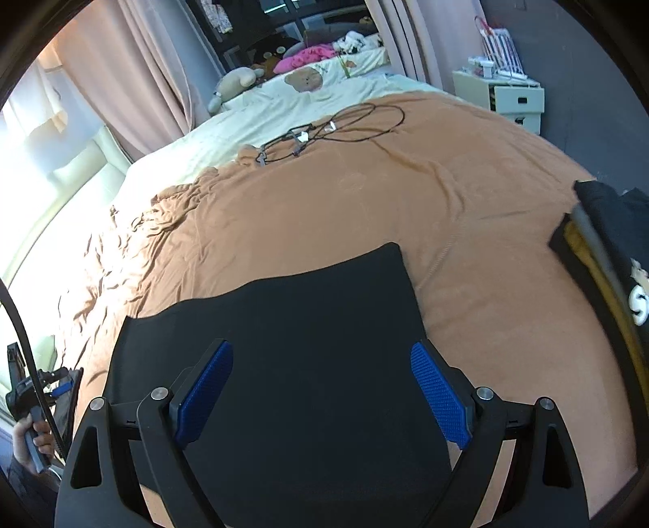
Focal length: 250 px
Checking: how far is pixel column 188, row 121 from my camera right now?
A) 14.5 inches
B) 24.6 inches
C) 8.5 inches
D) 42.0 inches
D
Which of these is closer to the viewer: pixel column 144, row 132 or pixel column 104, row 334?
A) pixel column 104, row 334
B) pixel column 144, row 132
A
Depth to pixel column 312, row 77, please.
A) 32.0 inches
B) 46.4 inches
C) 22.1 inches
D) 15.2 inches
B
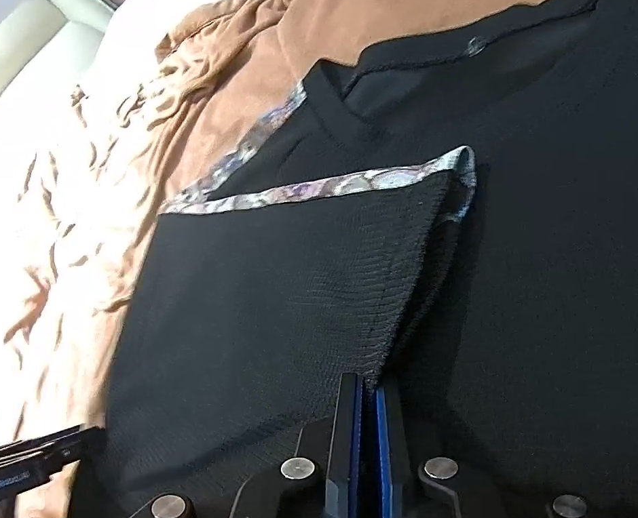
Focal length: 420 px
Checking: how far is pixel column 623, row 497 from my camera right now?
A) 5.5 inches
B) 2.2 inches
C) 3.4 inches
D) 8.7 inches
C
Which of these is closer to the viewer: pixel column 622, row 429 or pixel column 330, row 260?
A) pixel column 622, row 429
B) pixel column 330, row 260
A
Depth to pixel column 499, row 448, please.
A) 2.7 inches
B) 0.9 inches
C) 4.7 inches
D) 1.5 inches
C
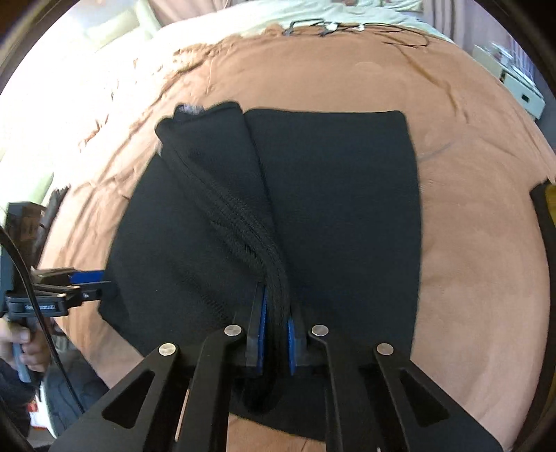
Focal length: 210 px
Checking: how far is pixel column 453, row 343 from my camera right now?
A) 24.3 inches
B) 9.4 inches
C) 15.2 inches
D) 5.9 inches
D
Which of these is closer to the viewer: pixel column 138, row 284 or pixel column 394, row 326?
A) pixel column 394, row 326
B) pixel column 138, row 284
A
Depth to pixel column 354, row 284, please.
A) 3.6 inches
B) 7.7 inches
B
